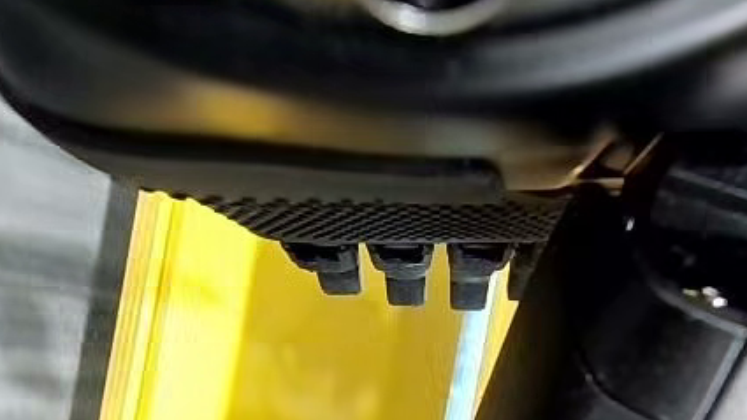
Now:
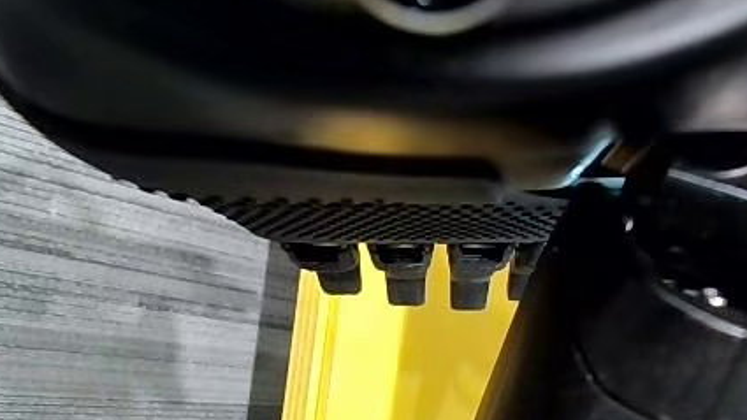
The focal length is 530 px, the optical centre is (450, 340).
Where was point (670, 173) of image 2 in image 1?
on the gripper
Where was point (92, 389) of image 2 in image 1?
out of view
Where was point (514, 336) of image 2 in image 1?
on the gripper
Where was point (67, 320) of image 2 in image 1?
out of view
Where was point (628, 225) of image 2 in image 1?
on the gripper
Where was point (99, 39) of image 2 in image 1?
on the gripper
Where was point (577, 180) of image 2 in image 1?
on the gripper
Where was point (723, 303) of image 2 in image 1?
on the gripper
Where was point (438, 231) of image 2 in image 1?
on the gripper
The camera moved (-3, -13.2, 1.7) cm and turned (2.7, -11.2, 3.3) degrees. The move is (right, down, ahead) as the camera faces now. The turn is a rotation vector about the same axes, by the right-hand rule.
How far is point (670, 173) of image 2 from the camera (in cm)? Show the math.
In image 1: it moves with the camera, so can't triangulate
Depth by eye ≈ 5.6 cm
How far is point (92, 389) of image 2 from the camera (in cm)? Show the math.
In image 1: out of view, so can't triangulate
Depth by eye ≈ 54.4 cm
